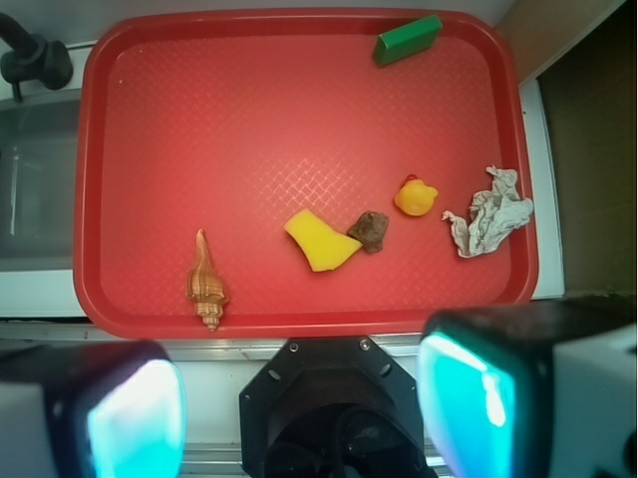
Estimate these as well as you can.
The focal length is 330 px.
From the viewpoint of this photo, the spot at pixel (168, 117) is 30 centimeters away.
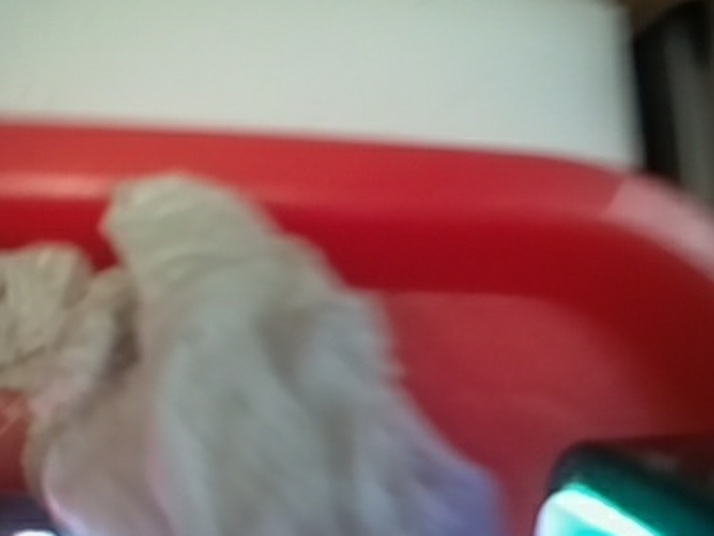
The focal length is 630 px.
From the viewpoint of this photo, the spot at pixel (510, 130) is 12 centimeters away.
